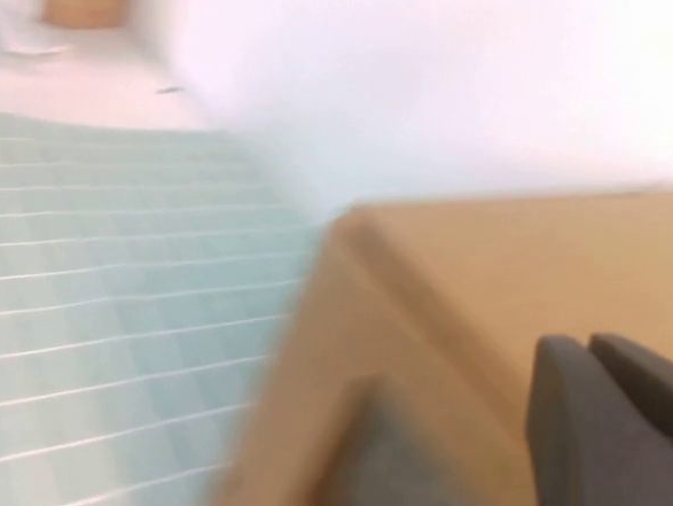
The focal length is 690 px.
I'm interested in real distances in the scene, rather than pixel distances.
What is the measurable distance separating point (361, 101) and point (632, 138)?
0.274 meters

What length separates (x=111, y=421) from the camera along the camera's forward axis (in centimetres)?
48.6

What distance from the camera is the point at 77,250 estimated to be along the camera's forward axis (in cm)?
63.4

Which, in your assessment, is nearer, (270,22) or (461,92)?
(461,92)

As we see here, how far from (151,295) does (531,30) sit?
383 mm

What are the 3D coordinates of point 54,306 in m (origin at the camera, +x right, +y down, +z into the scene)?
(-0.230, 0.044, 0.564)

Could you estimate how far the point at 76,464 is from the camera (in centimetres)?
44.9

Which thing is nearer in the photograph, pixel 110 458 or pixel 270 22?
pixel 110 458

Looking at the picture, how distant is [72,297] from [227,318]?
13.2cm

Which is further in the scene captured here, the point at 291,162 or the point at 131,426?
the point at 291,162

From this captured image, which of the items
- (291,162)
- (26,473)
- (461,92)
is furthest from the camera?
(291,162)

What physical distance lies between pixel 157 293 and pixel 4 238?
146 millimetres

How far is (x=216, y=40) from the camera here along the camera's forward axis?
86.9cm

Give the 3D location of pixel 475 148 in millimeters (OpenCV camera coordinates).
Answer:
(115, -87, 580)

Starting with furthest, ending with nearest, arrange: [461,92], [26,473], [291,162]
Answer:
1. [291,162]
2. [461,92]
3. [26,473]

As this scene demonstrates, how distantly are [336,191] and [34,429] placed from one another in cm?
37.4

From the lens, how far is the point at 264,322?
63.2cm

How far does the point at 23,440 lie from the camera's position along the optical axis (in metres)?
0.452

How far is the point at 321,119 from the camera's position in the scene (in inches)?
28.61

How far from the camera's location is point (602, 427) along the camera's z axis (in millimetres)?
74

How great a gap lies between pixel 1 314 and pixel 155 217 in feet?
0.705

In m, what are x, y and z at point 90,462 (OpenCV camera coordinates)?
(-0.161, 0.138, 0.453)

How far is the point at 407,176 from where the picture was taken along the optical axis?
0.641m
